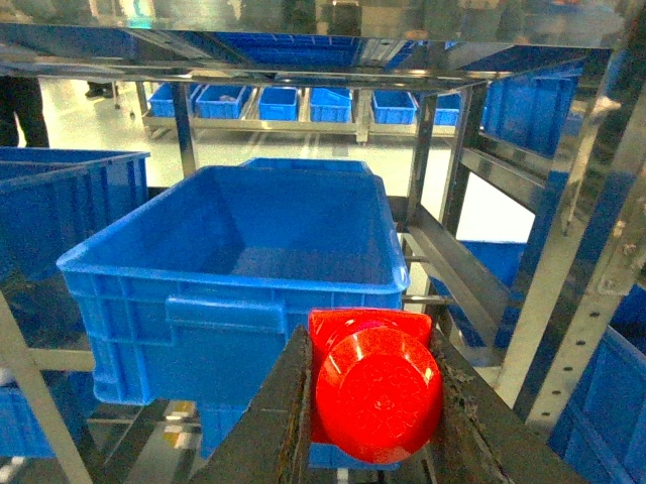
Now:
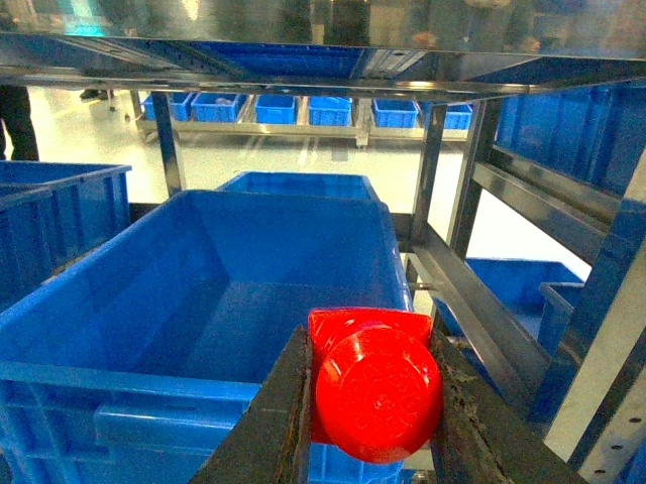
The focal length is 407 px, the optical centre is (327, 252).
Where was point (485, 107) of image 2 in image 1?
[471, 95]
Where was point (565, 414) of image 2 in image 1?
[522, 334]
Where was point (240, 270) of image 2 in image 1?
[253, 238]
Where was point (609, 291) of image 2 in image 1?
[547, 226]
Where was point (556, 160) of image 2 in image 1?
[534, 144]
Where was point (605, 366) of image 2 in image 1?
[548, 289]
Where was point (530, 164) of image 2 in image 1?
[514, 148]
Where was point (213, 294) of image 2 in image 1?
[230, 257]
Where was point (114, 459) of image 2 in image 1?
[175, 341]
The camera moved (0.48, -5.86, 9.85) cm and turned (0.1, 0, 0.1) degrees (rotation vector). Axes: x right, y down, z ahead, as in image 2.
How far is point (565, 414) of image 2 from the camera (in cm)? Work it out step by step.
Same point in image 1: (522, 334)
Lens distortion: small
With the camera's turn undone = (522, 334) rotated by (-0.1, 0, -0.1) degrees = (522, 334)
Parallax in y = 334 − 414 = -80 px
Pixels from centre = 334 − 252 = 82 px
Depth = (focal length × move down − pixels from centre × move ahead) ÷ parallax = (407 × (-5.86) − 82 × 9.85) ÷ (-80) = (-2385.02 − 807.7) ÷ (-80) = -3192.72 ÷ (-80) = 39.9 cm
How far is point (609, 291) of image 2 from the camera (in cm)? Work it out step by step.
Same point in image 1: (547, 226)
Lens distortion: small
With the camera's turn undone = (547, 226) rotated by (-0.1, 0, -0.1) degrees = (547, 226)
Parallax in y = 226 − 291 = -65 px
Pixels from centre = 226 − 252 = -26 px
Depth = (focal length × move down − pixels from centre × move ahead) ÷ parallax = (407 × (-5.86) − (-26) × 9.85) ÷ (-65) = (-2385.02 − (-256.1)) ÷ (-65) = -2128.92 ÷ (-65) = 32.8 cm
